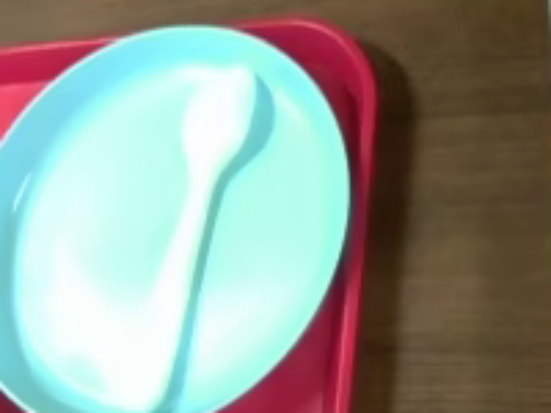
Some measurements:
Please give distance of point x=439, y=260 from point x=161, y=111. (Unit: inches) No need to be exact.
6 inches
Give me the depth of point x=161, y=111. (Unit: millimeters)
421 millimeters
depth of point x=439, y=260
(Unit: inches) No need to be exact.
14 inches
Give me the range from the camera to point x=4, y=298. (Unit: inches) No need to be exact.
16 inches
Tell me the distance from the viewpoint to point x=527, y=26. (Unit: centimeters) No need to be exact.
37 centimeters
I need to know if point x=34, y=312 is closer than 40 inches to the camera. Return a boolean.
True
